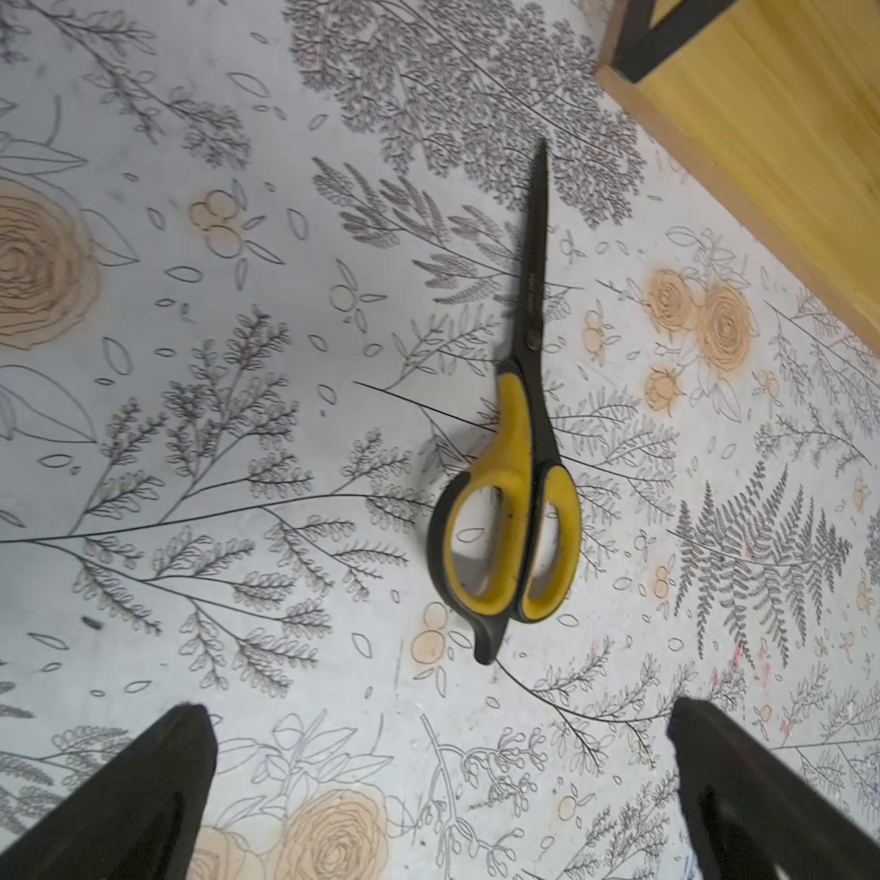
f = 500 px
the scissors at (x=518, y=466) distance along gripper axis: 8.8 cm
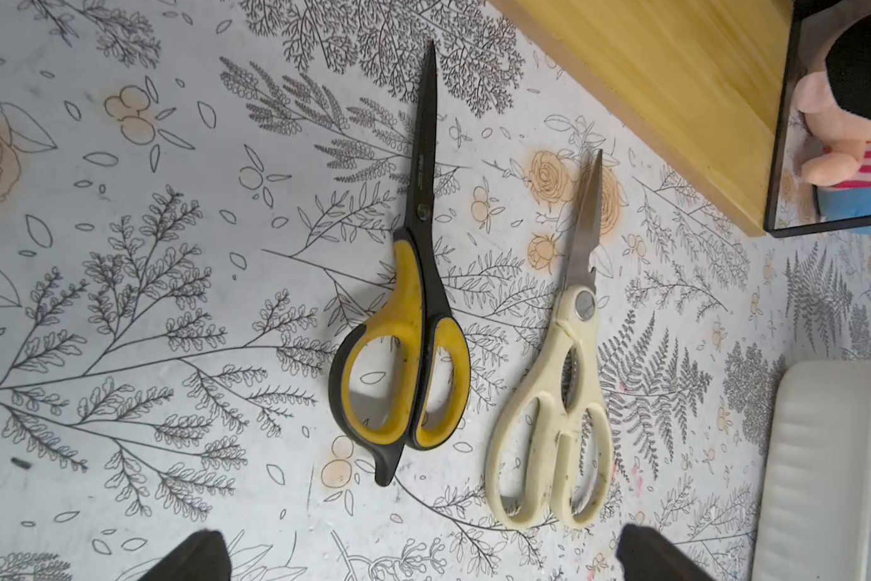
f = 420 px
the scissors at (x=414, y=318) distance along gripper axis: 9.2 cm
